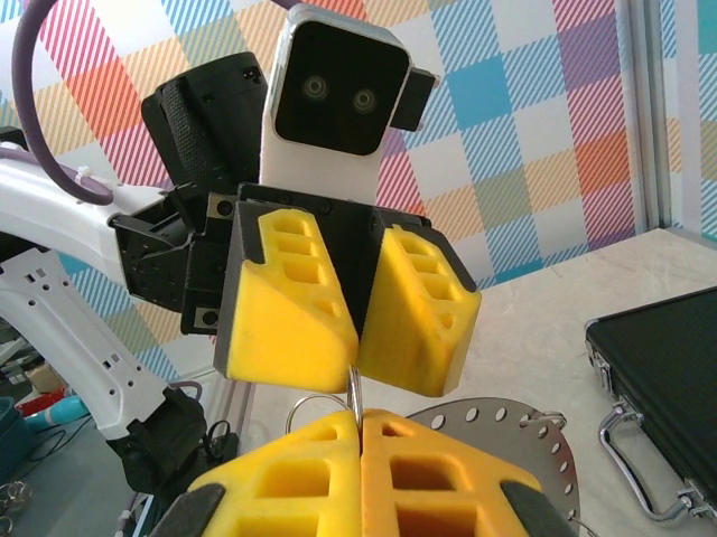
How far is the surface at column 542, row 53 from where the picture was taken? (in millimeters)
about 657 millimeters
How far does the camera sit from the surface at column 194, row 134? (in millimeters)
about 222 millimeters
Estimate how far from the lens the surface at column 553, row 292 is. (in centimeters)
about 65.5 centimeters
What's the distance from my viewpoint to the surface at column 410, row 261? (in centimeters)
about 14.4 centimeters
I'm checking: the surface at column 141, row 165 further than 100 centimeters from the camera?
no
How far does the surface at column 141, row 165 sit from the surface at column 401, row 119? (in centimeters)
about 61.5 centimeters
